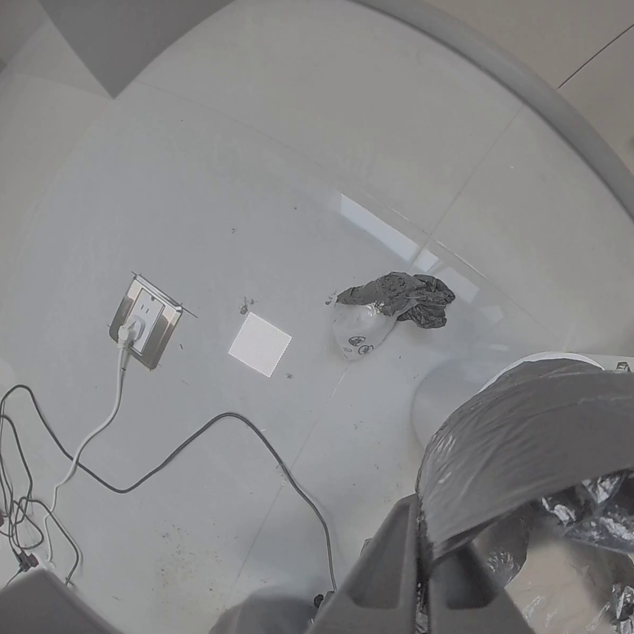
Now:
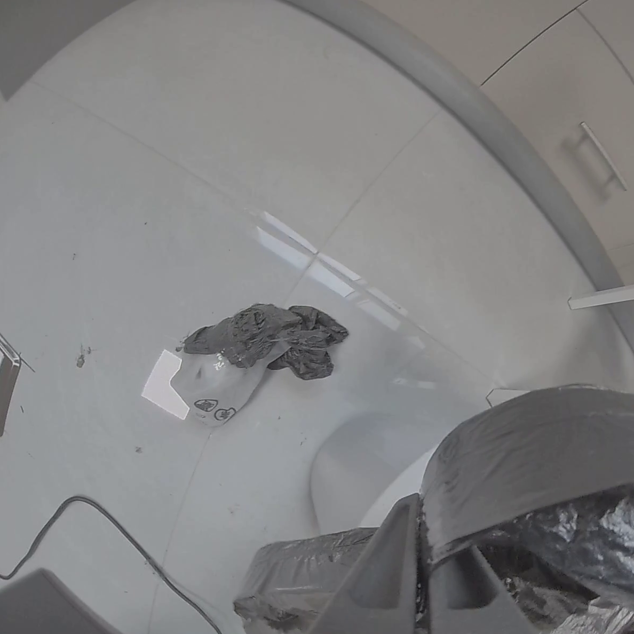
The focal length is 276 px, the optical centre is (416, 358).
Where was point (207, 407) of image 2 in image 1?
[356, 343]
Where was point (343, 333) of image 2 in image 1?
[452, 297]
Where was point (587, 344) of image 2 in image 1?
out of view
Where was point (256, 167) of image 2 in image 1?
[380, 166]
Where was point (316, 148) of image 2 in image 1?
[424, 148]
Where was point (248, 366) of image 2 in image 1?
[390, 315]
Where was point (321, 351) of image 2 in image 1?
[440, 308]
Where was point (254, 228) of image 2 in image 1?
[383, 215]
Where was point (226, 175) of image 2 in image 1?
[357, 172]
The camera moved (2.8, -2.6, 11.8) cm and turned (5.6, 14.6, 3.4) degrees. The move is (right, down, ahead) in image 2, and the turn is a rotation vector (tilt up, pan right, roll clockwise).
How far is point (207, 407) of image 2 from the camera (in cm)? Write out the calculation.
Same point in image 1: (356, 343)
Lens distortion: too large to triangulate
Depth: about 22.8 cm
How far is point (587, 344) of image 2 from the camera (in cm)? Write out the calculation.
Same point in image 1: out of view, so can't triangulate
Depth: about 68.9 cm
